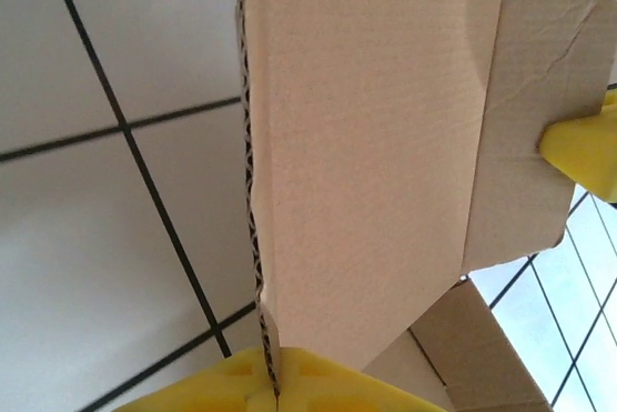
is the cardboard at pixel x=459, y=362 left of the jaws
A: No B: Yes
A
Going 240 mm along the direction the fingers point: short of the cardboard at pixel x=459, y=362 still?
A: Yes B: No
B
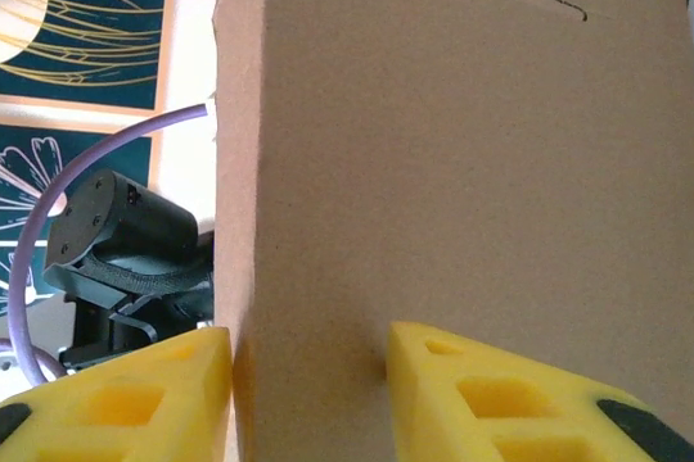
is the cardboard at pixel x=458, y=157 left of the jaws
A: Yes B: No
B
Going 10 mm along the direction the fingers point: short of the cardboard still?
A: No B: Yes
B
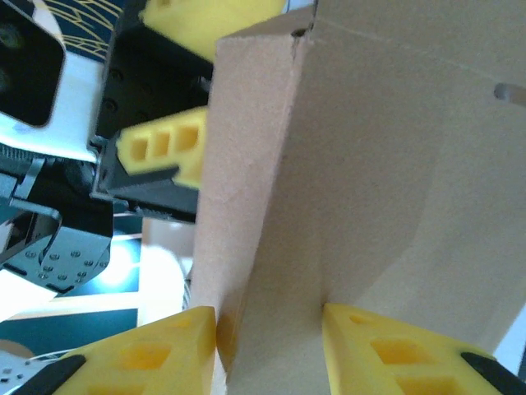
is the cardboard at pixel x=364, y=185 left of the jaws
A: No B: Yes
A
